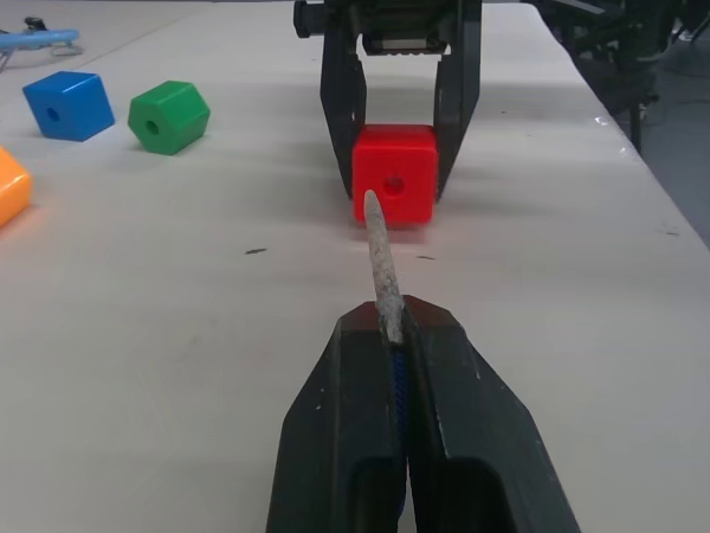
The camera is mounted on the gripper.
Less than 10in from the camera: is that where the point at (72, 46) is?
no
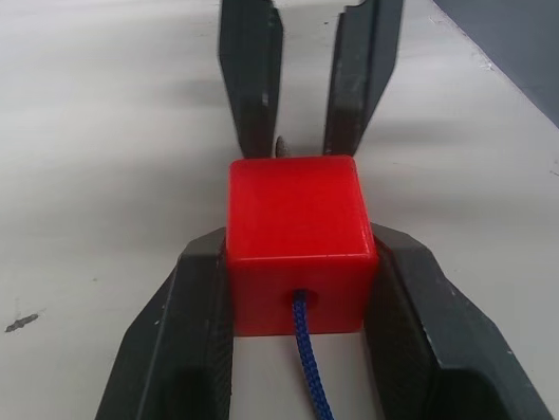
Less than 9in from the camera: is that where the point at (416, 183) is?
yes
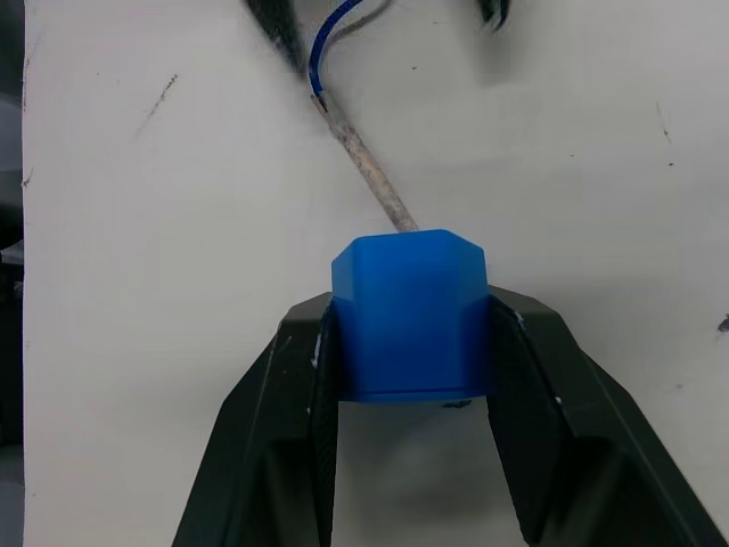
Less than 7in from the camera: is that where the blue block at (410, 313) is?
yes
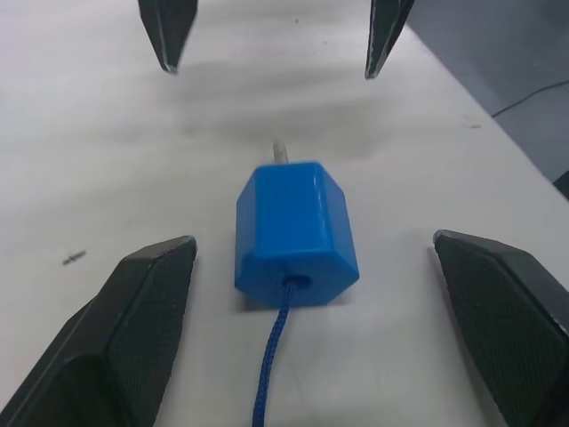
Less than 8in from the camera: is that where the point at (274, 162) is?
yes
